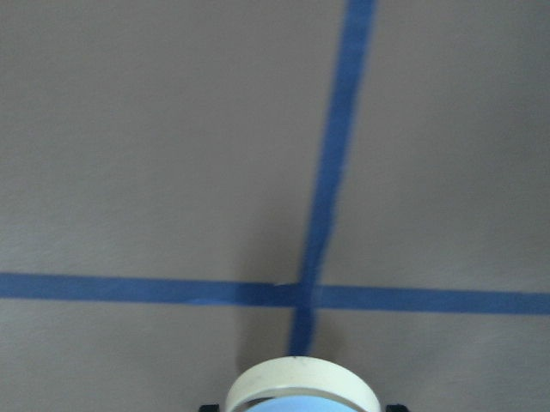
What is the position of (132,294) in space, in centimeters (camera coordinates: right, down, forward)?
(-6.0, 3.6, 16.7)

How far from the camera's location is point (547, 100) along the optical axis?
0.158 m

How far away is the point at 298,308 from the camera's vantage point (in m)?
0.169

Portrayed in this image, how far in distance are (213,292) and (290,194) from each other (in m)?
0.052

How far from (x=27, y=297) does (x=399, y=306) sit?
6.16 inches

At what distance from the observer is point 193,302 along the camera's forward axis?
168 millimetres

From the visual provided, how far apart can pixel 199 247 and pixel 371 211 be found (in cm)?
7.2

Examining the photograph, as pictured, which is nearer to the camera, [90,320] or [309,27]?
[309,27]

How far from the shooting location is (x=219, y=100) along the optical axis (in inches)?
6.03

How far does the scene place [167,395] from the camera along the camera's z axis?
178 millimetres

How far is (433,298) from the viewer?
17.1 cm

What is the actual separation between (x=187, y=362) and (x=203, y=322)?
0.81 inches

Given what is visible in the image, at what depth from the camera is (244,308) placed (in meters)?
0.169

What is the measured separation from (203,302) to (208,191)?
0.047m

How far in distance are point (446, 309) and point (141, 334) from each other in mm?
131

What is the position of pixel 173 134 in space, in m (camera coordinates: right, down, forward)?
(-0.040, -0.029, 0.156)

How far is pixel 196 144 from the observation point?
15.6 cm

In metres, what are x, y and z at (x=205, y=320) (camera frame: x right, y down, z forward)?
(-0.030, 0.048, 0.170)

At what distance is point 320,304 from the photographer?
0.169 m

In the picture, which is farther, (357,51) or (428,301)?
(428,301)
